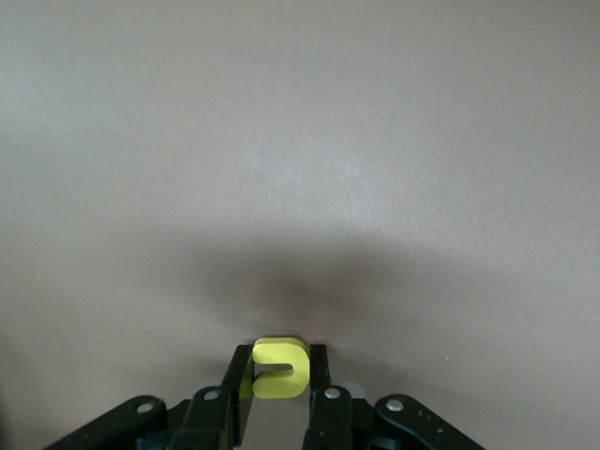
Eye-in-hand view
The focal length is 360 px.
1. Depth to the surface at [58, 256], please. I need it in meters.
~0.177 meters.
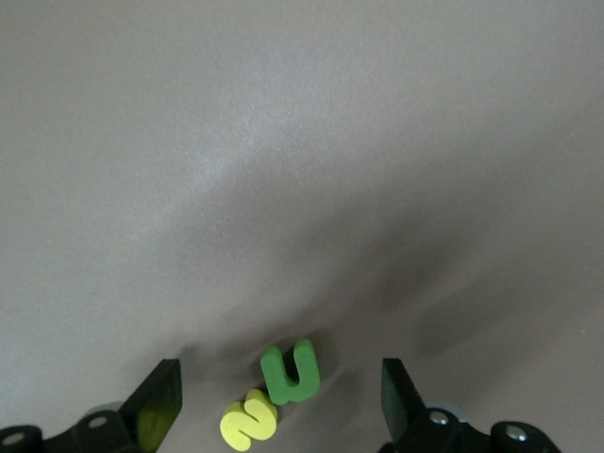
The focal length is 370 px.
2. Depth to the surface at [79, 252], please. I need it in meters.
~0.158 meters.
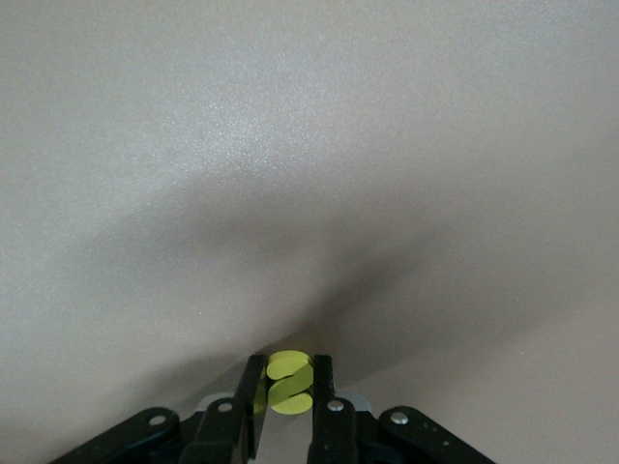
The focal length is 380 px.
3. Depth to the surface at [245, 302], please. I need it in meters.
~0.155 meters.
